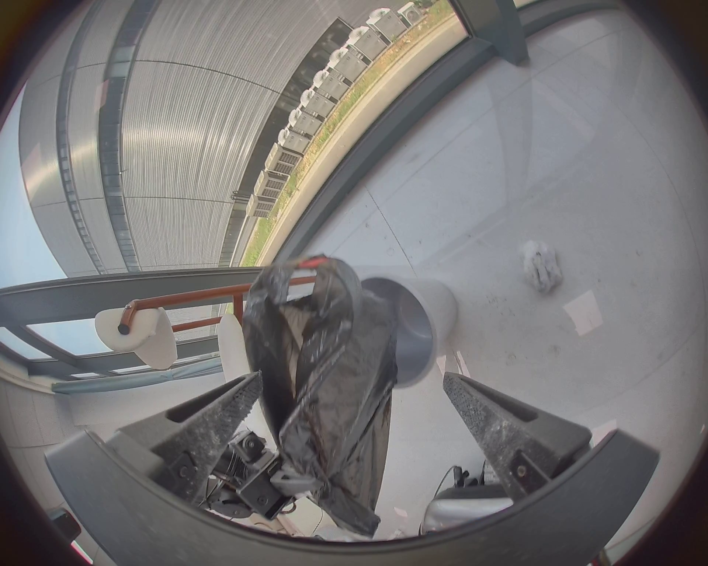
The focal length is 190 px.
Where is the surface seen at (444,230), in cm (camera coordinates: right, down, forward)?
(24.6, -14.0, 47.1)

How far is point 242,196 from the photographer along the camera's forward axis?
628mm

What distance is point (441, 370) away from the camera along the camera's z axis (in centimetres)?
49.8

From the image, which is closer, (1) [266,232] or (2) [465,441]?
(2) [465,441]

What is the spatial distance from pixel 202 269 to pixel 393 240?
3.093 feet

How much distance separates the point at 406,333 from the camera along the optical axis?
51.9cm

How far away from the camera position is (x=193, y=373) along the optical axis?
2079 mm

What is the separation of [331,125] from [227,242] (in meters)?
0.67

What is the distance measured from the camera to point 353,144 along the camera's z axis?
0.58 metres

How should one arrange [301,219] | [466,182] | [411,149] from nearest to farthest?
[466,182]
[411,149]
[301,219]

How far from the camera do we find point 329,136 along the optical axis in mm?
519

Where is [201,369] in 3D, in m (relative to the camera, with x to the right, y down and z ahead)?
(-2.170, 1.231, 2.166)

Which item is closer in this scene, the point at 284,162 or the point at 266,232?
the point at 284,162

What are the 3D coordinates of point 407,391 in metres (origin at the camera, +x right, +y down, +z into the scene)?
(0.183, 0.362, 0.575)

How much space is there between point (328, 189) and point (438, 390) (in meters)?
0.80

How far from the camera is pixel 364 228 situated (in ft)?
2.15

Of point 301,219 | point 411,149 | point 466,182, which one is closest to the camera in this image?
point 466,182

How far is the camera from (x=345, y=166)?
624 mm

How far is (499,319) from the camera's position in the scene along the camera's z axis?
39.1cm

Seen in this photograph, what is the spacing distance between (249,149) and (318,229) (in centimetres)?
42.5

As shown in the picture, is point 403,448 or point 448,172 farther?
point 403,448

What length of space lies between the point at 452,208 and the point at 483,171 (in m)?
0.13

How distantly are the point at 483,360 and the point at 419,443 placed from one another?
40.7 cm
